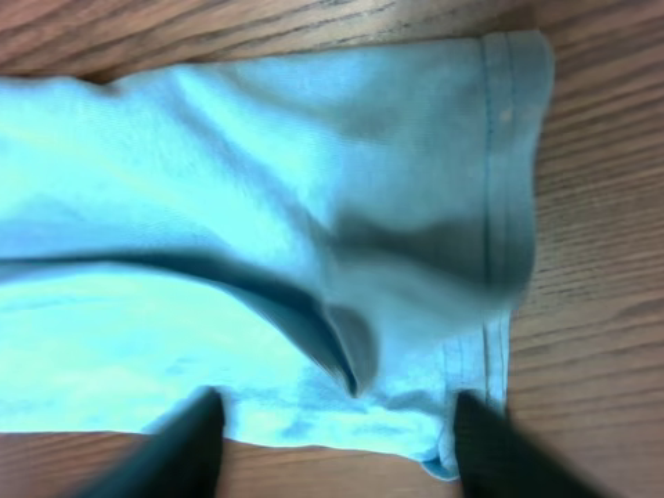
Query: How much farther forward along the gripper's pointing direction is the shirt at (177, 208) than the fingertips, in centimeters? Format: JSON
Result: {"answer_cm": 9.0}
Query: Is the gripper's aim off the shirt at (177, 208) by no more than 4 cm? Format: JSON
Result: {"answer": false}
